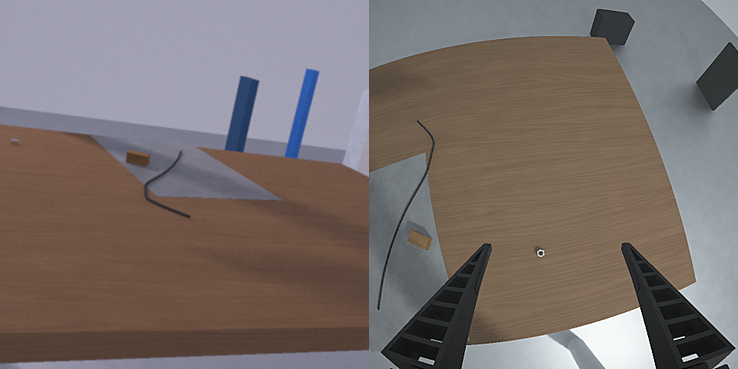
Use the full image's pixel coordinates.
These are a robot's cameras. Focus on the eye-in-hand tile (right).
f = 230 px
| distance camera to the spot at (648, 27) | 2026 millimeters |
| camera range to the block located at (420, 240) | 368 millimeters |
| more remote of the spot at (699, 282) and the spot at (654, 51) | the spot at (654, 51) |
| the spot at (573, 156) depth | 482 millimeters |
| depth to the spot at (716, 151) | 1519 millimeters |
| viewer distance to the spot at (388, 257) | 361 millimeters |
| depth reading for the spot at (558, 183) | 458 millimeters |
| the spot at (654, 51) to the block located at (420, 240) straight line | 2423 millimeters |
